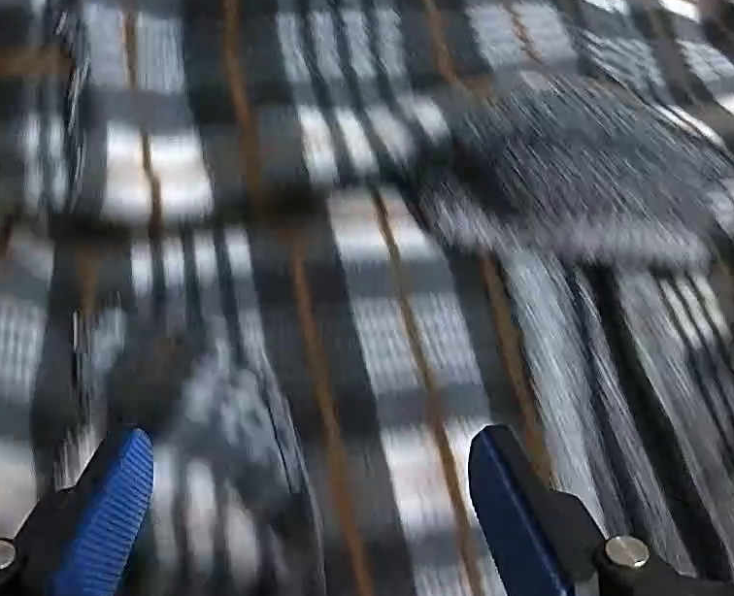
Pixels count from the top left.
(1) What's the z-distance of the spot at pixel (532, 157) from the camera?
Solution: 18.7 centimetres
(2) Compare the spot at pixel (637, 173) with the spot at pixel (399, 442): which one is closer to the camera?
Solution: The spot at pixel (399, 442)
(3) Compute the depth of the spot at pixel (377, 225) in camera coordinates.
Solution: 19.0 centimetres
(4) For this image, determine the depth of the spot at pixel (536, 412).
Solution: 17.8 centimetres
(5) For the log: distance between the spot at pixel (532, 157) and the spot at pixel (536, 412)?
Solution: 8.1 centimetres
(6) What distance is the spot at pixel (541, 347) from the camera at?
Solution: 18.5 centimetres
